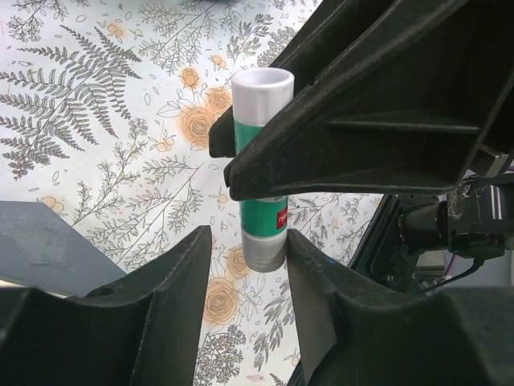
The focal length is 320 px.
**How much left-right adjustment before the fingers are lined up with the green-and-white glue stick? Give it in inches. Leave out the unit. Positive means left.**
-0.2

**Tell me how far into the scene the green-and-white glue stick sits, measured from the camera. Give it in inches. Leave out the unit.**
3.5

